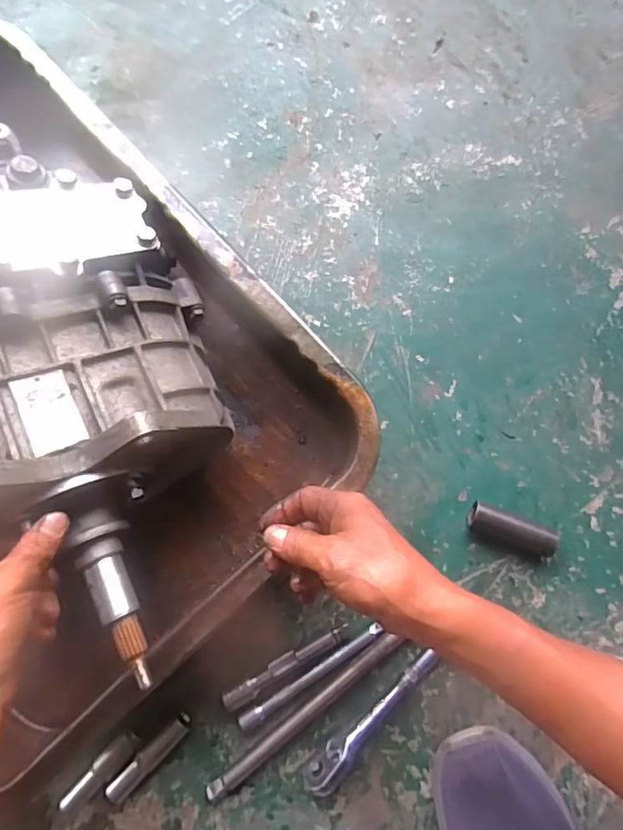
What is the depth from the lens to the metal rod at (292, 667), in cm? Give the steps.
Opposite edges: (223, 706), (348, 627)
Actual size parallel to the image plane ≈ 13.4 cm
Size in the image = √((348 − 223)² + (706 − 627)²) = 148 px
Focal length ≈ 510 px
Depth = focal length × actual size / size in the image = 510 × 13.4 / 148 = 46.2 cm
